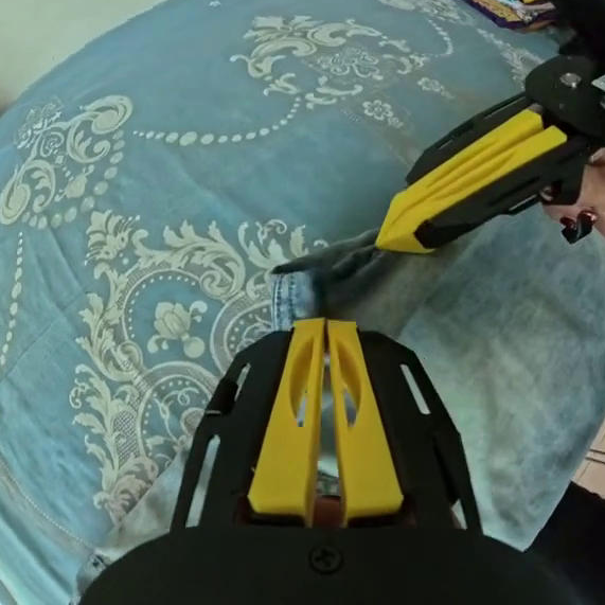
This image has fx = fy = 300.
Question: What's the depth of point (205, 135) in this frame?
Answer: The depth is 41.7 centimetres.

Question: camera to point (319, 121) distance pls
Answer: About 42.4 centimetres.

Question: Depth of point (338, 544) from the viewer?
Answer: It's roughly 4.5 centimetres from the lens.

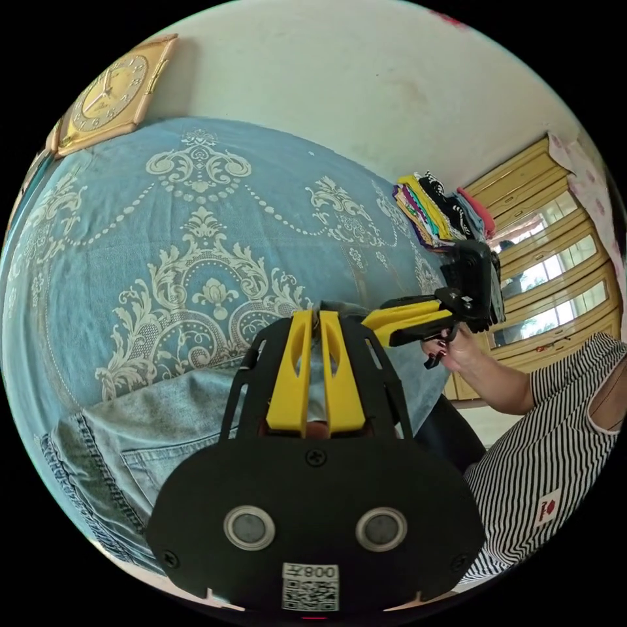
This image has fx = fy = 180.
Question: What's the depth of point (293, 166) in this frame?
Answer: The depth is 56.3 centimetres.

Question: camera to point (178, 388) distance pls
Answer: About 19.8 centimetres.

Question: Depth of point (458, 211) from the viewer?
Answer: It's roughly 80.4 centimetres from the lens.

